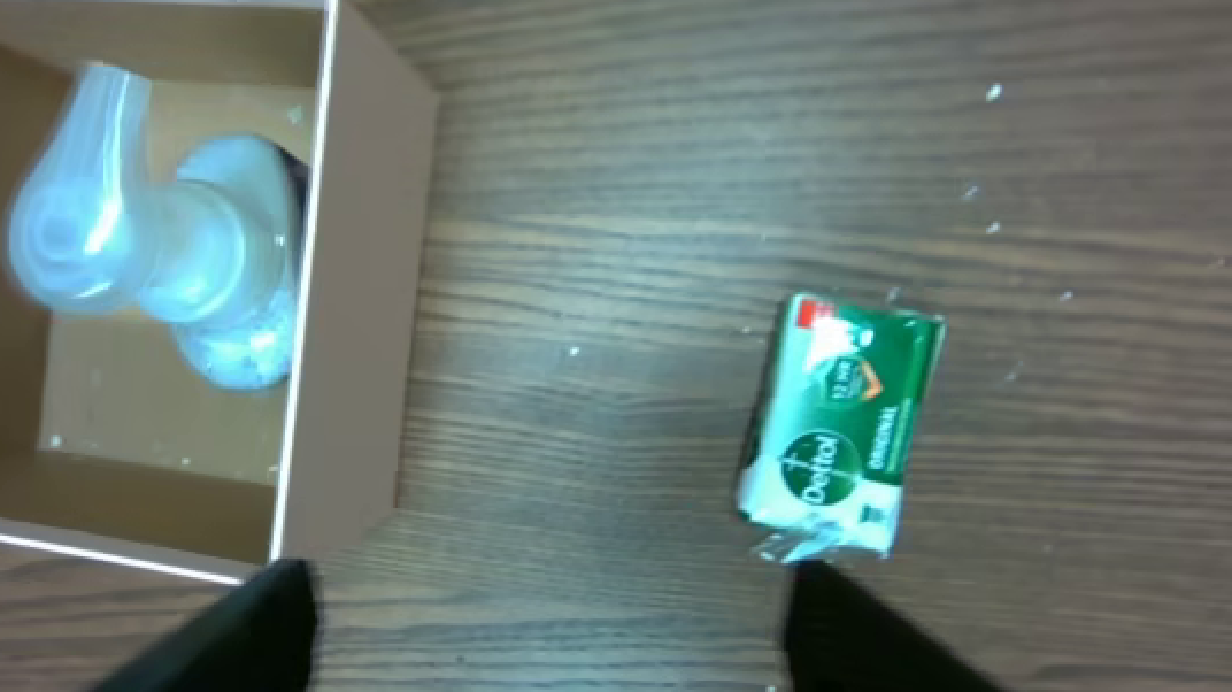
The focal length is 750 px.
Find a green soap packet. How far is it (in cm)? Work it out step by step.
Location: (853, 364)
Edge pixels: (757, 414), (907, 451)
Apparent span = sqrt((907 - 757)^2 + (451 - 414)^2) = 154 px
Actual span ≈ 5.2 cm
Depth = focal length * actual span / apparent span = 750 * 5.2 / 154 = 25.3 cm
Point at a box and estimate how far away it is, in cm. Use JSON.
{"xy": [21, 426], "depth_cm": 34.6}
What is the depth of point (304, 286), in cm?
22.2
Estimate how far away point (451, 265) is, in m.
0.324
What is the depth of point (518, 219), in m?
0.319
